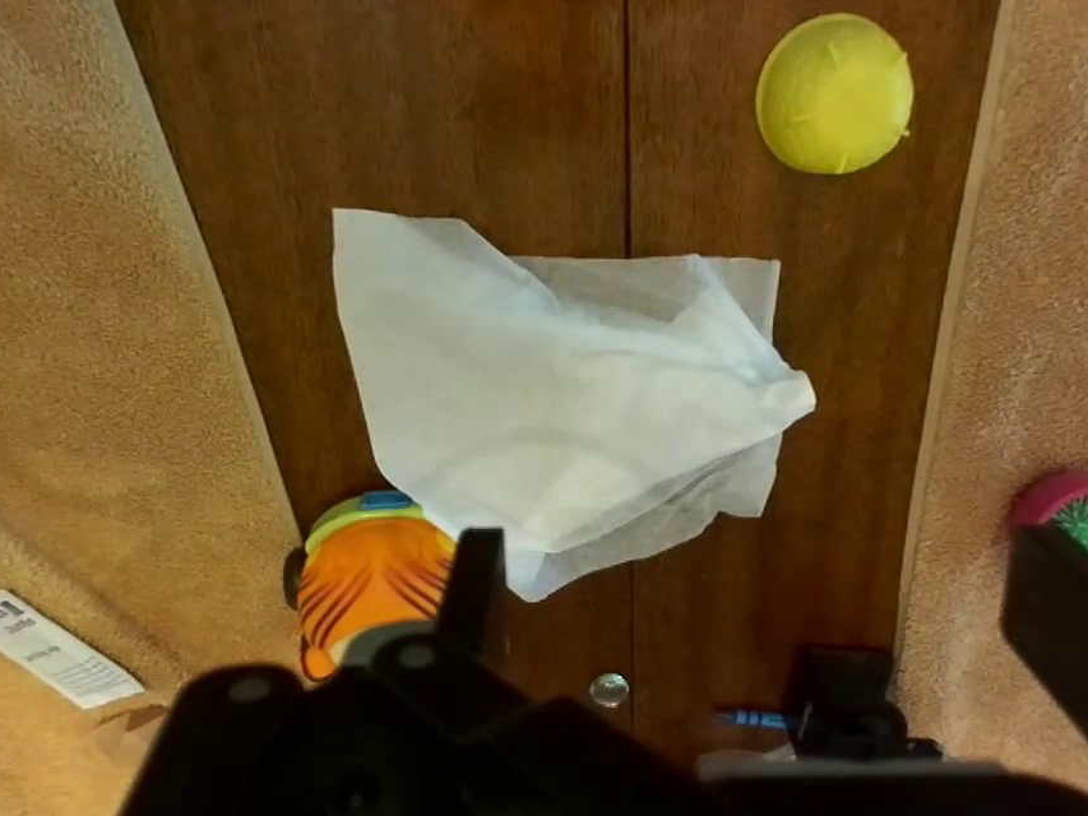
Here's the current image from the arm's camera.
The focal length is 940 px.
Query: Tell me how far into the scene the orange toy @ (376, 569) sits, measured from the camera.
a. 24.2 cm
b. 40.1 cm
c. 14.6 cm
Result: b.
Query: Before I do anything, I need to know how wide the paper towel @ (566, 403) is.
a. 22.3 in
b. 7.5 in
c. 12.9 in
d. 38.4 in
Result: b.
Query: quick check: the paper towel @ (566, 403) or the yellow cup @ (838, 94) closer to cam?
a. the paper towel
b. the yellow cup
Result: b.
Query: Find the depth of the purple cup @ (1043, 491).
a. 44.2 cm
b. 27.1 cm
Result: a.
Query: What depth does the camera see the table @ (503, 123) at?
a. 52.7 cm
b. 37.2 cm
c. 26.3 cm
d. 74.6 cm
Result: b.
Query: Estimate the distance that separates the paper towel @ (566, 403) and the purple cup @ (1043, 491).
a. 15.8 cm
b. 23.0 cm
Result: b.
